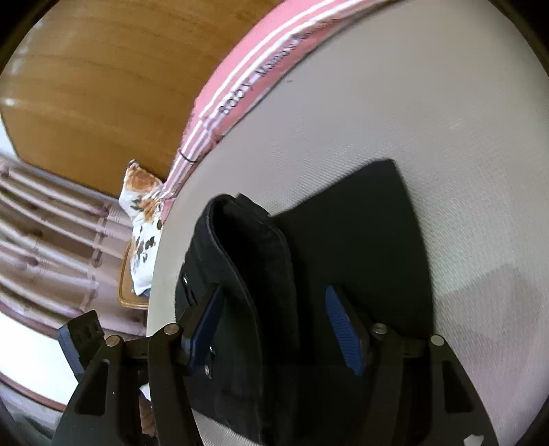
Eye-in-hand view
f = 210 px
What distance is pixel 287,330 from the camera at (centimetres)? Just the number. 12.1
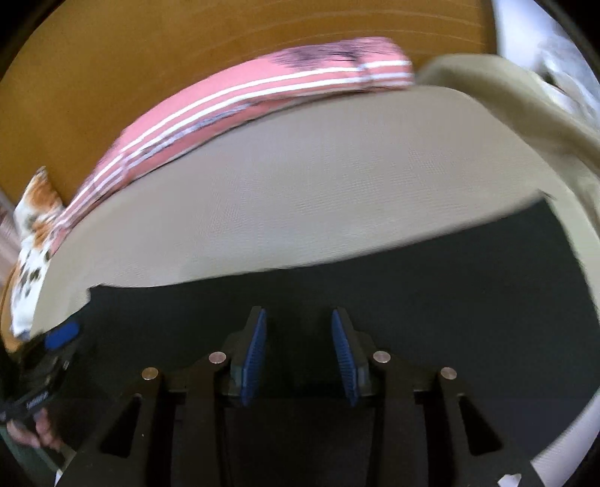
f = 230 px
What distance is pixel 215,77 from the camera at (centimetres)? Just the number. 30.2
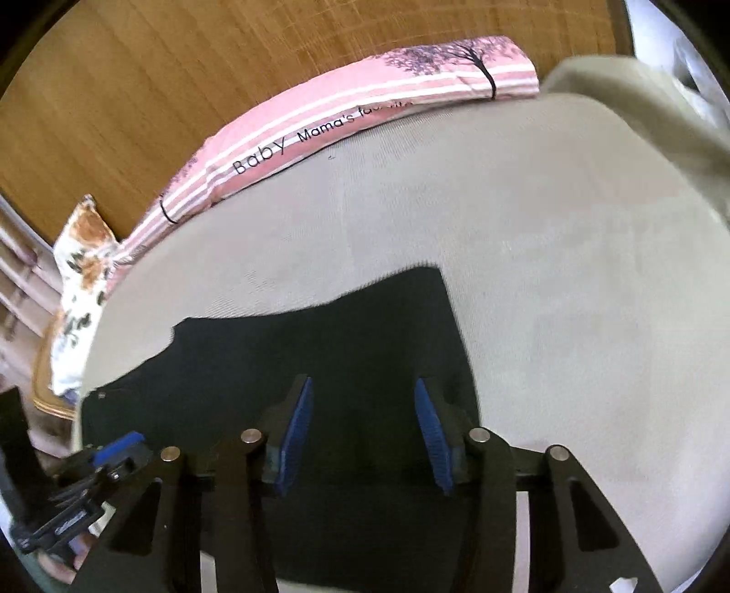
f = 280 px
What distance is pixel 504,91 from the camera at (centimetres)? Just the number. 26.7
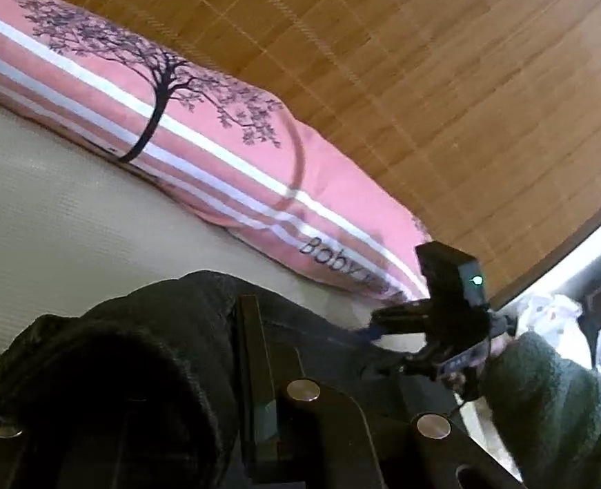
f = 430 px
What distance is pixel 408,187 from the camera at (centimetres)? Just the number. 69.5
